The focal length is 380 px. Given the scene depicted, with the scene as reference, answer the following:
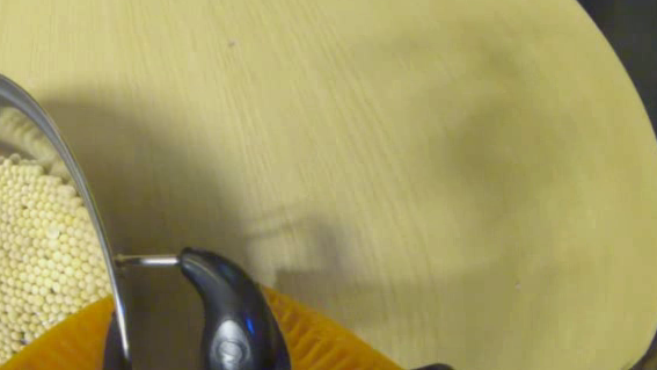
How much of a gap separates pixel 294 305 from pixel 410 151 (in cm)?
10.7

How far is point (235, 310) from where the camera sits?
10.5cm

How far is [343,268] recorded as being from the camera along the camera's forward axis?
0.180 metres

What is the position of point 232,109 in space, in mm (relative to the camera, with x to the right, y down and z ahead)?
(-52, -47, 195)

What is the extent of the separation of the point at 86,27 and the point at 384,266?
267 mm

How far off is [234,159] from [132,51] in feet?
0.369

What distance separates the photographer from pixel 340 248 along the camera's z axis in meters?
0.182

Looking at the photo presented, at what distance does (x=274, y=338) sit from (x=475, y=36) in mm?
224

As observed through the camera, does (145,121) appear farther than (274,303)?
Yes

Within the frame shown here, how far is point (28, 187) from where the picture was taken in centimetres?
16.7

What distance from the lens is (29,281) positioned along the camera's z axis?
0.516 ft

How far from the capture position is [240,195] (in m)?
0.184

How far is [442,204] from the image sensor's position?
0.190m

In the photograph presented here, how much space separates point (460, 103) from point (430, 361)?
0.509ft

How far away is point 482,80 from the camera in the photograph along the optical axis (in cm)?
20.9

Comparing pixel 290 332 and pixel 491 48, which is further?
pixel 491 48

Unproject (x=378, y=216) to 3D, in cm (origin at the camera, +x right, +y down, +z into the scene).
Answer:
(2.6, 1.8, 18.7)

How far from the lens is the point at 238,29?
0.208 metres

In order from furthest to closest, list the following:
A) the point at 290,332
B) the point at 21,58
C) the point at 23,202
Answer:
the point at 21,58, the point at 23,202, the point at 290,332

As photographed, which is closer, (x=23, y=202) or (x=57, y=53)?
(x=23, y=202)

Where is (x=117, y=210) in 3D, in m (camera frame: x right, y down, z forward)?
(-0.112, 0.018, 0.177)

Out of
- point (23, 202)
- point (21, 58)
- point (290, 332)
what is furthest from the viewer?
point (21, 58)

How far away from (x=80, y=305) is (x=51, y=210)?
0.066 m
